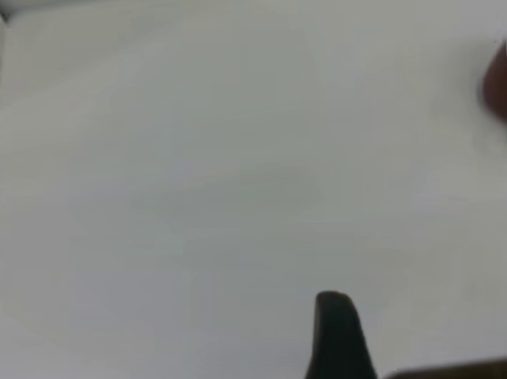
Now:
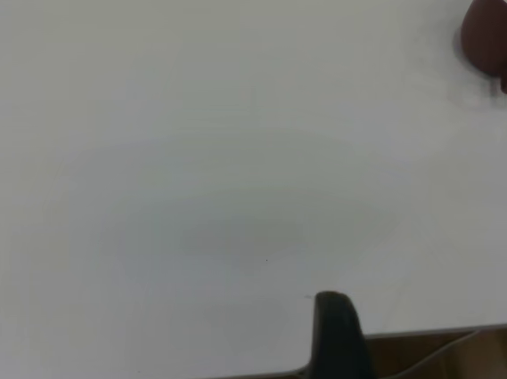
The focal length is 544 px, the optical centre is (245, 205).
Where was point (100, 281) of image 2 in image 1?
[181, 337]
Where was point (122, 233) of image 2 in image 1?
[195, 293]
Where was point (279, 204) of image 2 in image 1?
[327, 258]
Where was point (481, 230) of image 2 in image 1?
out of view
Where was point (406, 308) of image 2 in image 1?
[446, 347]
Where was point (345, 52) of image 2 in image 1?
[376, 109]
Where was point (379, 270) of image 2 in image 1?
[420, 313]
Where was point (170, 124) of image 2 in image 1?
[226, 190]
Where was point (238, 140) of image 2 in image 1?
[286, 201]
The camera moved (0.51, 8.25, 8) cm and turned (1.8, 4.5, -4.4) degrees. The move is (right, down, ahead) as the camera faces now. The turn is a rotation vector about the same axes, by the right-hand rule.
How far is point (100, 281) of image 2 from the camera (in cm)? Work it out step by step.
Same point in image 1: (181, 337)
Lens distortion: small
With the camera's turn undone = (181, 337) rotated by (-1.8, -4.5, 4.4) degrees = (126, 350)
Shift in y = 350 - 281 = 69 px
Pixels from centre = 350 - 205 = 145 px
Depth = (focal length · move down - pixels from centre · move ahead) / shift = (544 · 8.25 - 145 · 8) / 69 = (4488 - 1160) / 69 = 3328 / 69 = 48.2 cm
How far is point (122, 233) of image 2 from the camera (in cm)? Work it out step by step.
Same point in image 1: (195, 293)
Lens distortion: small
With the camera's turn undone = (195, 293) rotated by (-1.8, -4.5, 4.4) degrees = (144, 306)
Shift in y = 306 - 233 = 73 px
Pixels from centre = 306 - 205 = 101 px
Depth = (focal length · move down - pixels from centre · move ahead) / shift = (544 · 8.25 - 101 · 8) / 73 = (4488 - 808) / 73 = 3680 / 73 = 50.4 cm
